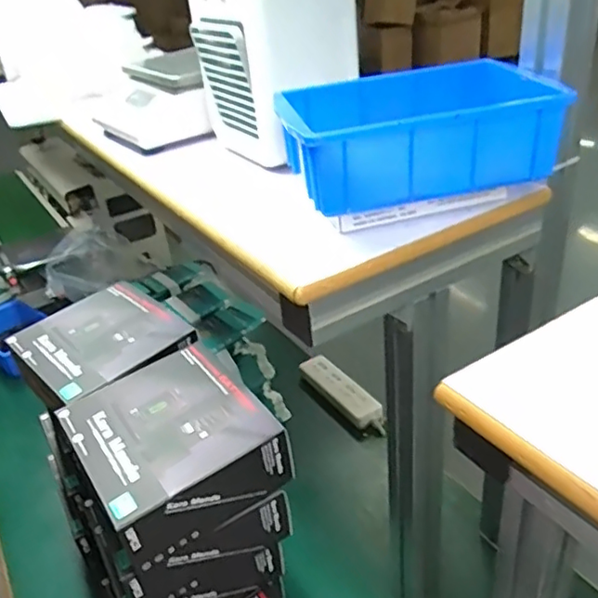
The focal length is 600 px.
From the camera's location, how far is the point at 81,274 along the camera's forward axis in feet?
3.969

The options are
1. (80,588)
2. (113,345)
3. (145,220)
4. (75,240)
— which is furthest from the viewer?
(145,220)

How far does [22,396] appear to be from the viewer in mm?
1087

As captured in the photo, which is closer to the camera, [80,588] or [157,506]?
[157,506]

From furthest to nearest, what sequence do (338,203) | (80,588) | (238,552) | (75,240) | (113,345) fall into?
(75,240), (80,588), (113,345), (238,552), (338,203)

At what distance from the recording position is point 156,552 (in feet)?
1.574

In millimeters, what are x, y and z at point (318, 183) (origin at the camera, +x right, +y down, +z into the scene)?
(13, -81, 419)

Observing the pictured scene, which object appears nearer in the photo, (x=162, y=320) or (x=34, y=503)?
(x=162, y=320)

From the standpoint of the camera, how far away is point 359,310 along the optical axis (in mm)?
456

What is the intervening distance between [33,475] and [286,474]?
0.605m

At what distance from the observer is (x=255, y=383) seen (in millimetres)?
953

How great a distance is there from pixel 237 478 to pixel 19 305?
88.5cm

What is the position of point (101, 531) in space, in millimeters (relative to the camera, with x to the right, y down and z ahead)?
(-199, 234, 603)

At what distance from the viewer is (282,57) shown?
555 mm

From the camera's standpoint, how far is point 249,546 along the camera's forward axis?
1.826 feet

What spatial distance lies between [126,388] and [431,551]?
1.226ft

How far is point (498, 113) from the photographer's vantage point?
41.6 cm

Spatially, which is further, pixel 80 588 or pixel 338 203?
pixel 80 588

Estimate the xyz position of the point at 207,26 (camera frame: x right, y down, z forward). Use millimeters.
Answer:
(-95, -283, 621)

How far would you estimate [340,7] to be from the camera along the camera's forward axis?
1.831ft

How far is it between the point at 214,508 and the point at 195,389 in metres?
0.110

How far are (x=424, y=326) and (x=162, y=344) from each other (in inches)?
11.00

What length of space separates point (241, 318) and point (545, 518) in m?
0.617
